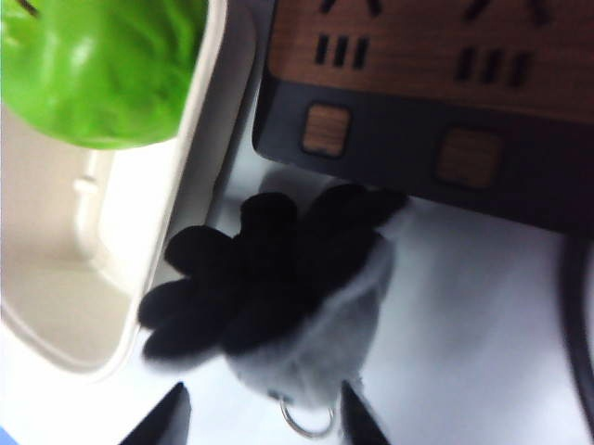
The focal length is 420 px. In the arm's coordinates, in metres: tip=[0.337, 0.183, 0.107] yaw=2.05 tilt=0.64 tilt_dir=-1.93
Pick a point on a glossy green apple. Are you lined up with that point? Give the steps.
Glossy green apple: at (97, 71)
Where the gripper would land if lowered straight down: (271, 378)
Gap right in the picture ≈ -0.061 m
Gap up in the picture ≈ 0.077 m
Picture right, in the arm's axes = (cos(yaw), sin(yaw)) = (cos(2.05), sin(2.05)) = (-0.461, 0.887)
Picture up, in the arm's axes = (-sin(yaw), cos(yaw)) = (-0.887, -0.461)
Move = gap right × picture right + gap up × picture up = -0.061 × (-0.461, 0.887) + 0.077 × (-0.887, -0.461) = (-0.040, -0.090) m
New position = tip + move = (0.337, 0.183) + (-0.040, -0.090) = (0.297, 0.093) m
Length of the move = √((-0.040)² + (-0.090)²) = 0.098 m
Lined up (within 0.02 m)? 0.098 ≥ 0.02, so no
